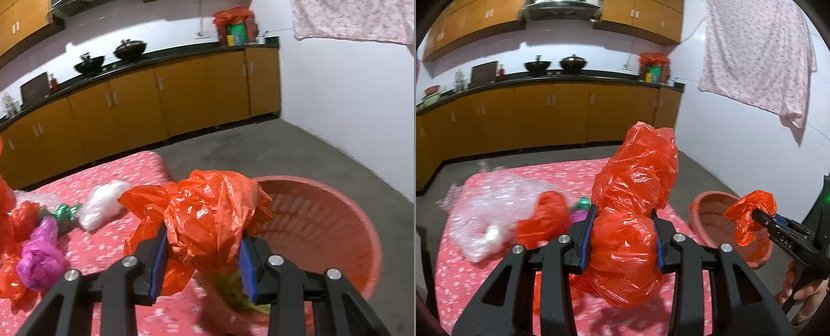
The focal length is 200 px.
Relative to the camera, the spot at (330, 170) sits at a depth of 110.5 centimetres.
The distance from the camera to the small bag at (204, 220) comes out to 9.9 centimetres.
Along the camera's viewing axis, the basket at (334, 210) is 28.1 centimetres out.
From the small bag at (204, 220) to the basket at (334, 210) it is 28.6 centimetres.
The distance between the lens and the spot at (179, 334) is 14.2 centimetres.
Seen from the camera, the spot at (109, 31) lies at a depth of 147.6 centimetres.
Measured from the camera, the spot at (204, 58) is 144.0 centimetres away.
